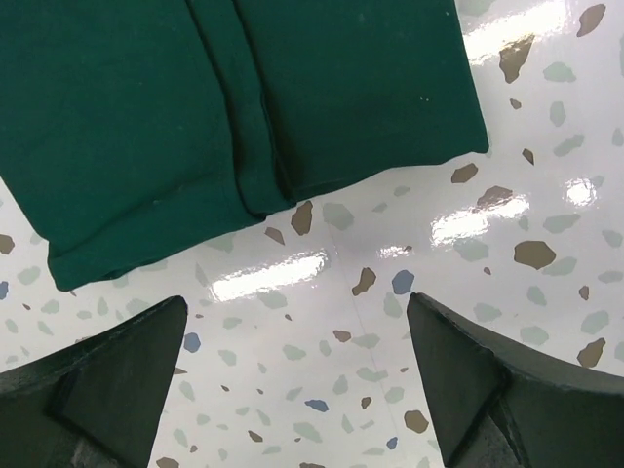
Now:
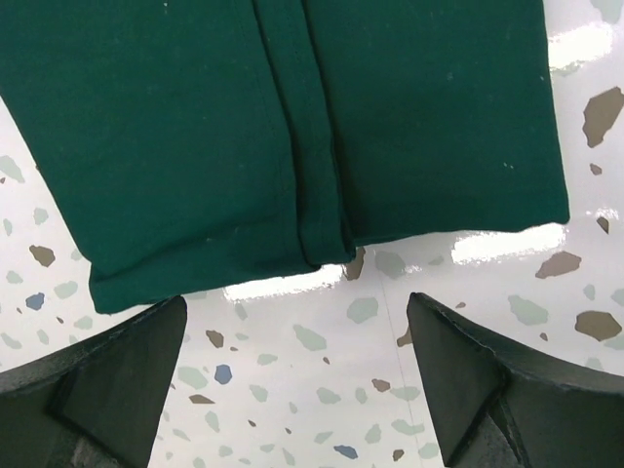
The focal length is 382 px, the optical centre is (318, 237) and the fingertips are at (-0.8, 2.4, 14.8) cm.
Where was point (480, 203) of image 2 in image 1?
[403, 139]
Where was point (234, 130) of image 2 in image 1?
[169, 92]
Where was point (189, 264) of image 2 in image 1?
[141, 229]
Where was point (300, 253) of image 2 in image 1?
[241, 203]
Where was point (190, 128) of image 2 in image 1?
[127, 94]
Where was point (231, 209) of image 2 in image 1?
[174, 169]
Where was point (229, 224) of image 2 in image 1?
[173, 185]
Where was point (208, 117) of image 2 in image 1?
[143, 82]
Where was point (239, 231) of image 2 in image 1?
[182, 190]
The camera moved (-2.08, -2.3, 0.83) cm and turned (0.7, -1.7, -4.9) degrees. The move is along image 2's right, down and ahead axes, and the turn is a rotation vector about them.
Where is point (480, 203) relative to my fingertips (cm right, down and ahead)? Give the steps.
In image 1: (403, 139)
Lens distortion: small
With the camera's turn undone = (403, 139) rotated by (-0.7, 1.7, 4.9) degrees = (423, 151)
Shift in x = 423 - 480 = -57 px
Pixels from centre = 423 - 318 = 105 px
Depth = (focal length * move right - pixels from centre * move ahead) / shift = (382 * (-2.08) - 105 * 0.83) / (-57) = (-794.56 - 87.15) / (-57) = -881.71 / (-57) = 15.5 cm
Right of the camera = (x - centre x) * depth / focal length = (480 - 318) * 15.5 / 382 = 6.6 cm
Down from the camera = (y - centre y) * depth / focal length = (203 - 237) * 15.5 / 382 = -1.4 cm
Offset = (right, down, depth) - fingertips = (6.6, -1.4, 15.5) - (-0.8, 2.4, 14.8) = (7.4, -3.8, 0.7) cm
Between the fingers? no
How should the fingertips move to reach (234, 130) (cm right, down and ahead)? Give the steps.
In image 1: (169, 92)
Lens distortion: small
With the camera's turn undone = (169, 92) rotated by (-0.7, 1.7, 4.9) degrees = (195, 87)
Shift in y = 87 - 130 = -43 px
Pixels from centre = 87 - 237 = -150 px
Depth = (focal length * move down - pixels from centre * move ahead) / shift = (382 * (-2.3) - (-150) * 0.83) / (-43) = (-878.6 - (-124.5)) / (-43) = -754.1 / (-43) = 17.5 cm
Right of the camera = (x - centre x) * depth / focal length = (234 - 318) * 17.5 / 382 = -3.8 cm
Down from the camera = (y - centre y) * depth / focal length = (130 - 237) * 17.5 / 382 = -4.9 cm
Offset = (right, down, depth) - fingertips = (-3.8, -4.9, 17.5) - (-0.8, 2.4, 14.8) = (-3.0, -7.3, 2.7) cm
Between the fingers? no
